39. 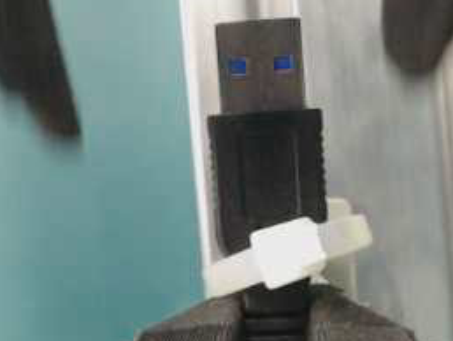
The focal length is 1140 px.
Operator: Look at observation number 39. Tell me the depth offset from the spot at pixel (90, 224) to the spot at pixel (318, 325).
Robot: -8.1 centimetres
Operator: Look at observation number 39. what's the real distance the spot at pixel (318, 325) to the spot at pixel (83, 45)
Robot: 10.1 centimetres
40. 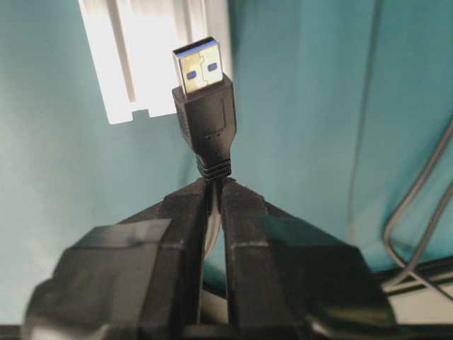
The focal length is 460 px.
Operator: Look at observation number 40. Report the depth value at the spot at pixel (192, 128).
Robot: 12.8 centimetres
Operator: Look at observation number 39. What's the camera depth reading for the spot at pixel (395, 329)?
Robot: 12.7 centimetres
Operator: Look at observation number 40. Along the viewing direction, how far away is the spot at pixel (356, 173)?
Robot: 29.5 centimetres
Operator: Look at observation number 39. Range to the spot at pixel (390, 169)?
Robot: 19.4 centimetres
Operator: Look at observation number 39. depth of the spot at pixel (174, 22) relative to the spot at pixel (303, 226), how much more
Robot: 8.0 centimetres
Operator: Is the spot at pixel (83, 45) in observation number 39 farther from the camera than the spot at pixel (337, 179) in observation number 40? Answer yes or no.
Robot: No
